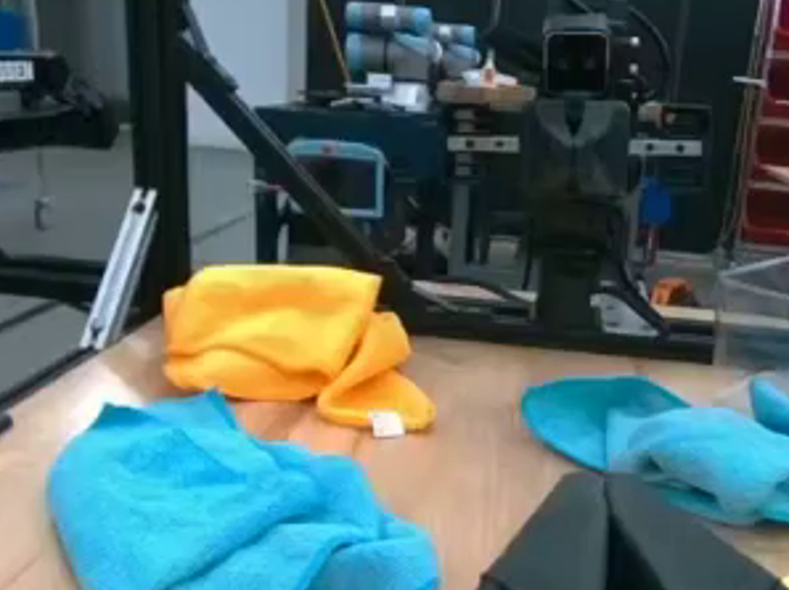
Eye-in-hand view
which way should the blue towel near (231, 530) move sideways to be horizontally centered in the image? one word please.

right

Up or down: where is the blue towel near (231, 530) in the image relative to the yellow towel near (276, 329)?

down

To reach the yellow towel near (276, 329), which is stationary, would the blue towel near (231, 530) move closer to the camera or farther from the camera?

farther

